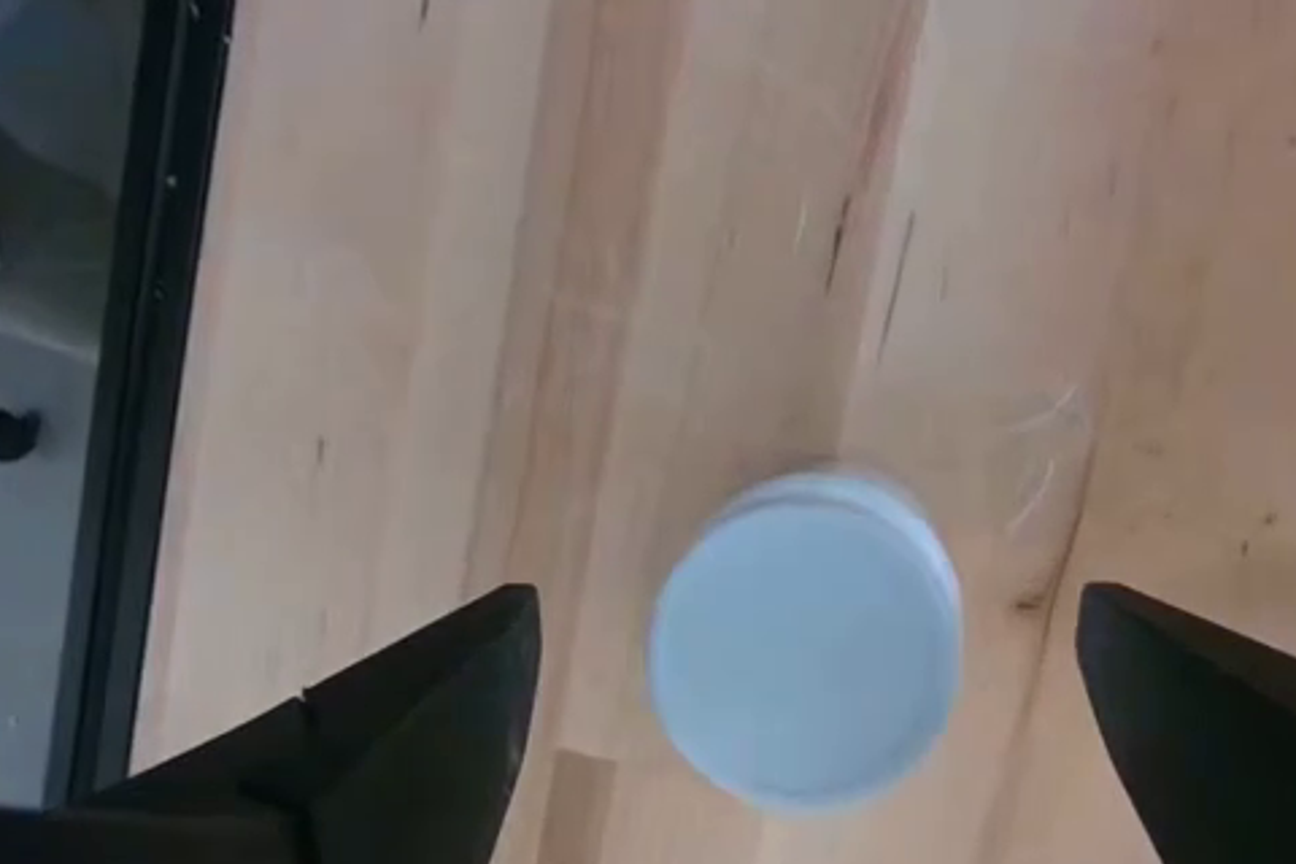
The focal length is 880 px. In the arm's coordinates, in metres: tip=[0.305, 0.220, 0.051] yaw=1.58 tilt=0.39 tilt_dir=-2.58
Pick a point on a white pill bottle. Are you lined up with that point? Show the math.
White pill bottle: pixel (805, 638)
Going straight down, the gripper lands at: (835, 632)
Gap right in the picture ≈ -0.002 m
Gap up in the picture ≈ 0.002 m
Picture right, in the arm's axes = (cos(yaw), sin(yaw)) = (cos(1.58), sin(1.58)) = (-0.009, 1.000)
Picture up, in the arm's axes = (-sin(yaw), cos(yaw)) = (-1.000, -0.009)
Move = gap right · picture right + gap up · picture up = -0.002 · (-0.009, 1.000) + 0.002 · (-1.000, -0.009) = (-0.002, -0.002) m
Target = tip + move = (0.305, 0.220) + (-0.002, -0.002) = (0.303, 0.218) m
Length of the move = √((-0.002)² + (-0.002)²) = 0.003 m
Lined up (within 0.02 m)? 0.003 < 0.02, so yes
